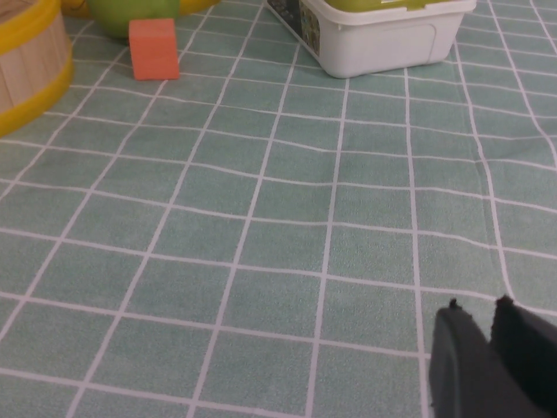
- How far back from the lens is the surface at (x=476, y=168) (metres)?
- 0.36 metres
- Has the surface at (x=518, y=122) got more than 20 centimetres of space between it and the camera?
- Yes
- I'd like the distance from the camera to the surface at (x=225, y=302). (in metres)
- 0.26 metres
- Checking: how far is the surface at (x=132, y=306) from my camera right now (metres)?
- 0.26 metres
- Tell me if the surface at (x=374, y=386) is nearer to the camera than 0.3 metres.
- Yes
